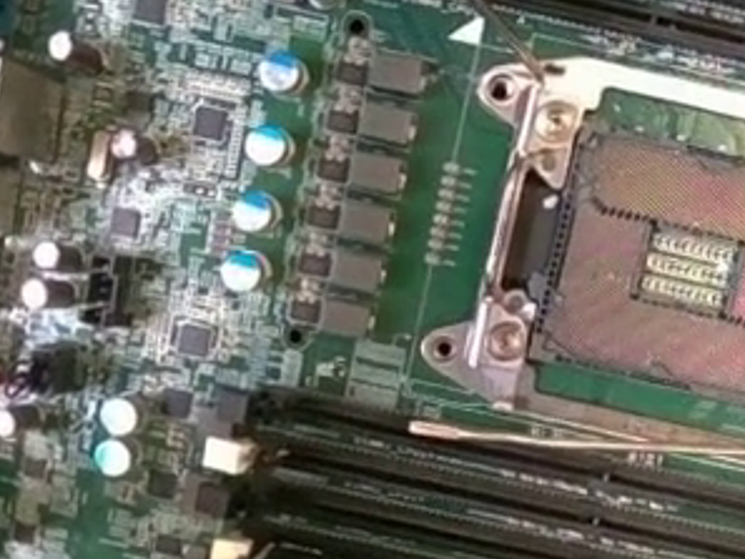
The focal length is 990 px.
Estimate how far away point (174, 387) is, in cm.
21.9
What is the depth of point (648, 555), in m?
0.22
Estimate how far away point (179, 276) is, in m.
0.21
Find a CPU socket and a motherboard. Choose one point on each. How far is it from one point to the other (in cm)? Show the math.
CPU socket: pixel (736, 264), depth ≈ 21.1 cm
Motherboard: pixel (726, 372), depth ≈ 21.4 cm
Gap across the image ≈ 2.3 cm
Depth gap = 21.4 - 21.1 = 0.3 cm
Straight-line distance = √(gap across the image² + depth gap²) = √(2.3² + 0.3²) = 2.3 cm
